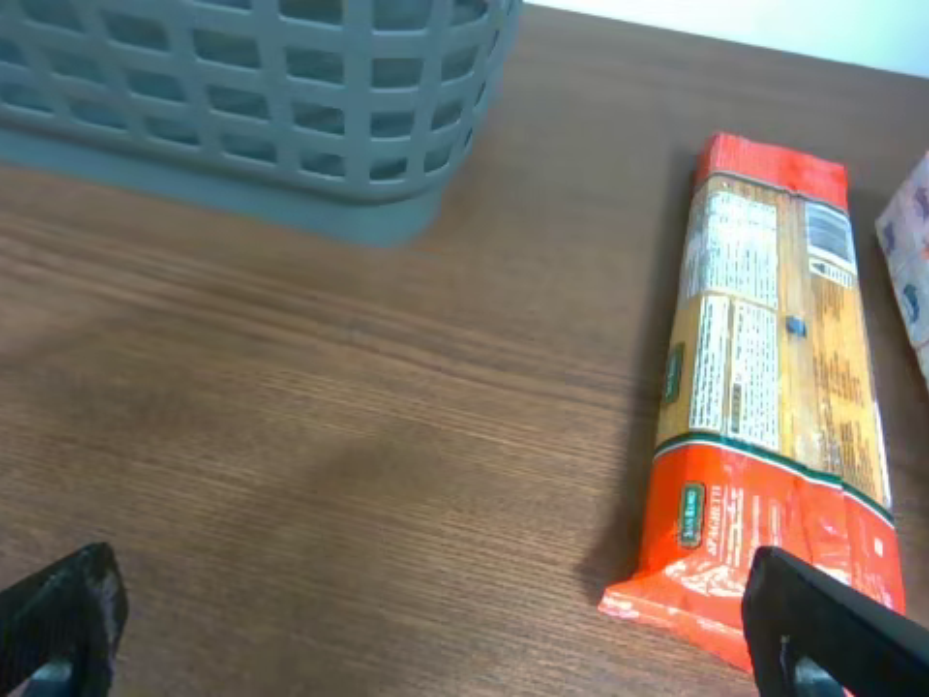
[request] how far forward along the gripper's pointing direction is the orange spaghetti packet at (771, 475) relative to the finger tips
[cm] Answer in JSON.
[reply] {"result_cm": 10.6}
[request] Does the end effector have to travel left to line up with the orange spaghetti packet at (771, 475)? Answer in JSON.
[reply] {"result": false}
